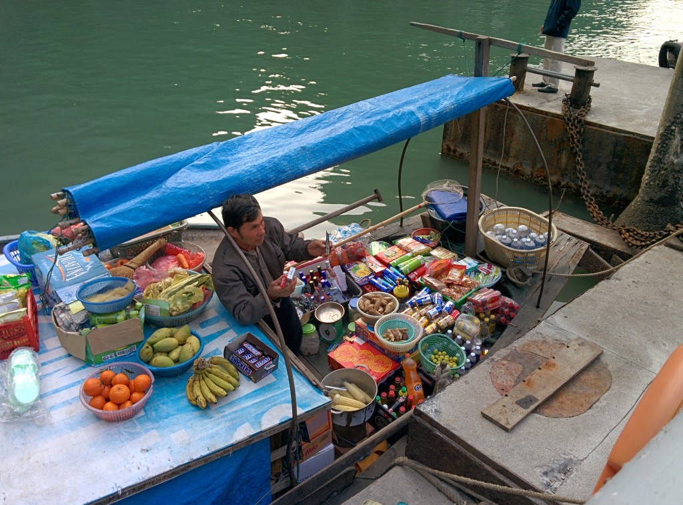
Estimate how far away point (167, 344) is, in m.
3.182
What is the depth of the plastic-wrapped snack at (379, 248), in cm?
541.4
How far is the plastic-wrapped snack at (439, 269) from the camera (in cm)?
503.5
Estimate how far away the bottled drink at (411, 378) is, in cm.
395.3
